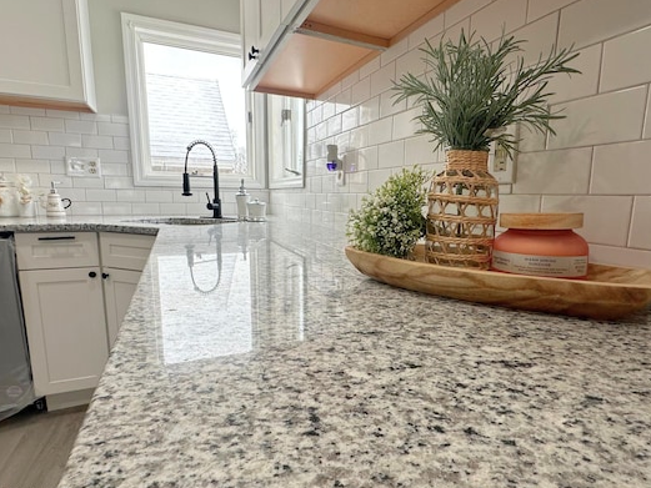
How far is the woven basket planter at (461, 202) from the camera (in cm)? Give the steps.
Edge pixels: (466, 150), (459, 267)
Physical size ~ 20.5 cm
Size in pixels = sqrt((466 - 459)**2 + (267 - 150)**2) = 117 px
Focal length ~ 360 px
Distance = focal length * physical size / size in pixels = 360 * 20.5 / 117 = 63.1 cm
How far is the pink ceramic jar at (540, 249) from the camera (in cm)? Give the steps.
Edge pixels: (493, 245), (588, 245)
Physical size ~ 14.5 cm
Size in pixels = 588 - 493 = 95 px
Distance = focal length * physical size / size in pixels = 360 * 14.5 / 95 = 54.9 cm
